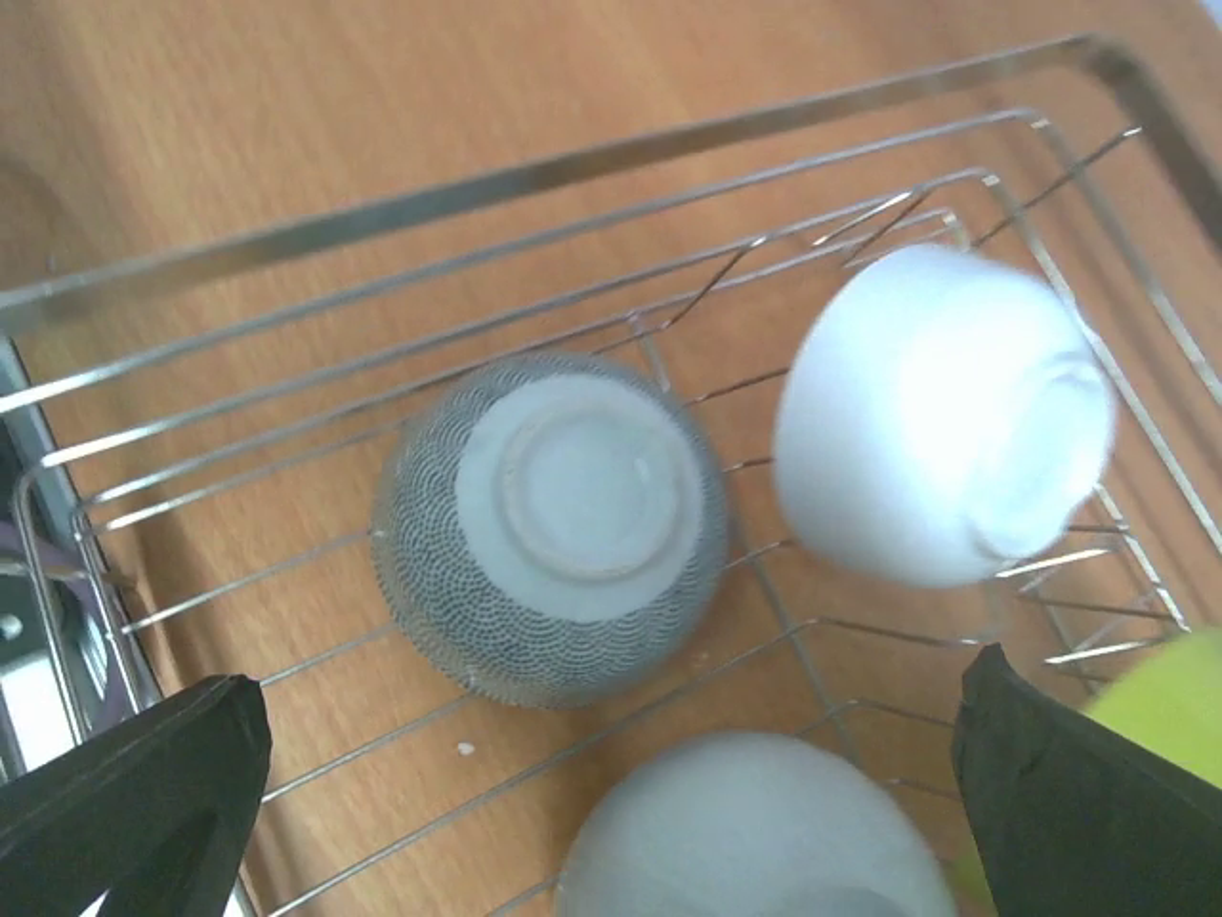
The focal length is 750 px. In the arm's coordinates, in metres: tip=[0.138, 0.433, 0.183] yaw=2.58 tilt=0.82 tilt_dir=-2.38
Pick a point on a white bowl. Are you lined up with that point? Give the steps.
White bowl: at (936, 411)
Where the gripper would land if it went straight down: (482, 715)
Gap right in the image ≈ 0.103 m
Gap up in the image ≈ 0.075 m
Image right, in the arm's axes = (cos(yaw), sin(yaw)) = (cos(2.58), sin(2.58)) = (-0.846, 0.533)
Image up, in the arm's axes = (-sin(yaw), cos(yaw)) = (-0.533, -0.846)
Move = gap right × image right + gap up × image up = 0.103 × (-0.846, 0.533) + 0.075 × (-0.533, -0.846) = (-0.127, -0.009) m
New position = tip + move = (0.138, 0.433) + (-0.127, -0.009) = (0.011, 0.424) m
Length of the move = √((-0.127)² + (-0.009)²) = 0.127 m
Lined up (within 0.02 m)? 0.127 ≥ 0.02, so no
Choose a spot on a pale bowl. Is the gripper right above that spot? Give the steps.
Pale bowl: at (755, 831)
Where the gripper would land if it went straight down: (482, 715)
Gap right in the image ≈ 0.063 m
Gap up in the image ≈ -0.028 m
Image right, in the arm's axes = (cos(yaw), sin(yaw)) = (cos(2.58), sin(2.58)) = (-0.846, 0.533)
Image up, in the arm's axes = (-sin(yaw), cos(yaw)) = (-0.533, -0.846)
Move = gap right × image right + gap up × image up = 0.063 × (-0.846, 0.533) + (-0.028) × (-0.533, -0.846) = (-0.038, 0.057) m
New position = tip + move = (0.138, 0.433) + (-0.038, 0.057) = (0.100, 0.490) m
Length of the move = √((-0.038)² + 0.057²) = 0.069 m
Lined up (within 0.02 m)? 0.069 ≥ 0.02, so no
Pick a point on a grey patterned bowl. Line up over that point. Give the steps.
Grey patterned bowl: at (554, 526)
Where the gripper would land if it went straight down: (482, 715)
Gap right in the image ≈ 0.008 m
Gap up in the image ≈ 0.048 m
Image right, in the arm's axes = (cos(yaw), sin(yaw)) = (cos(2.58), sin(2.58)) = (-0.846, 0.533)
Image up, in the arm's axes = (-sin(yaw), cos(yaw)) = (-0.533, -0.846)
Move = gap right × image right + gap up × image up = 0.008 × (-0.846, 0.533) + 0.048 × (-0.533, -0.846) = (-0.032, -0.036) m
New position = tip + move = (0.138, 0.433) + (-0.032, -0.036) = (0.106, 0.397) m
Length of the move = √((-0.032)² + (-0.036)²) = 0.048 m
Lined up to begin with (within 0.02 m)? 0.048 ≥ 0.02, so no
